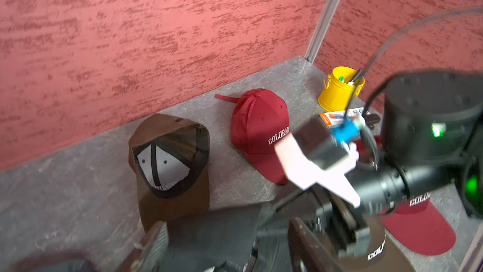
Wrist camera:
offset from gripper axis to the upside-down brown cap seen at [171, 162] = Left: 0.14 m, then down: 0.23 m.
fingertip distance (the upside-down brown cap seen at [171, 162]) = 0.44 m.
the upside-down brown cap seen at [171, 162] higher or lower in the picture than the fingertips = Higher.
